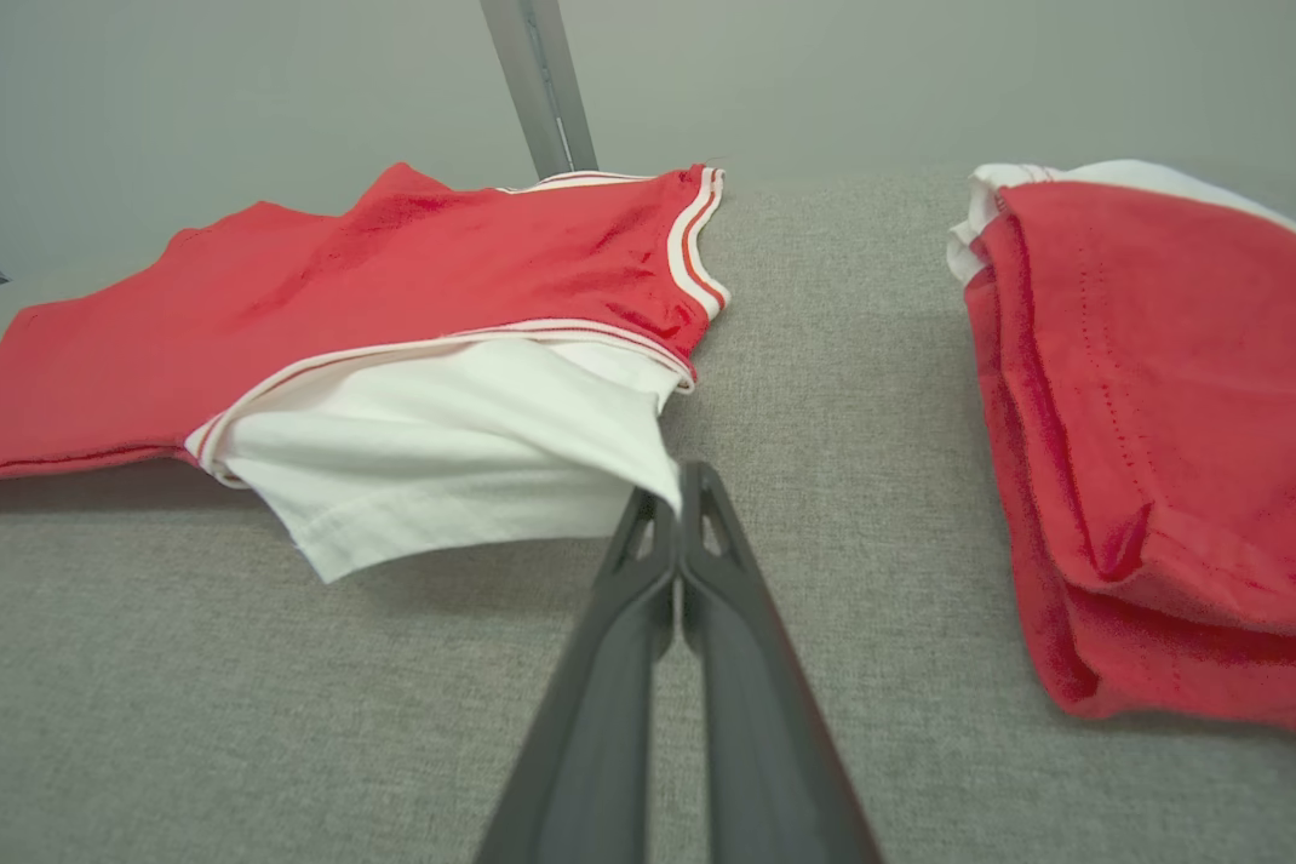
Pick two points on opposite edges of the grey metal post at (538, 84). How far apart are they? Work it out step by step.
Physical span ~ 7.3 cm
Opposite edges: (510, 92), (576, 75)
Apparent span = sqrt((576 - 510)**2 + (92 - 75)**2) = 68 px
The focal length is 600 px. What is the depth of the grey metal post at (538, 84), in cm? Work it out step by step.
Distance from the camera = focal length * physical span / apparent span = 600 * 7.3 / 68 = 64.4 cm
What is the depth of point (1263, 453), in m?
0.126
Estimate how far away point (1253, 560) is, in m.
0.110
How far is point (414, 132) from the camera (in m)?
0.671
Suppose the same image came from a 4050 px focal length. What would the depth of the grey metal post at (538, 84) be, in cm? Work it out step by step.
Distance from the camera = focal length * physical span / apparent span = 4050 * 7.3 / 68 = 434.8 cm
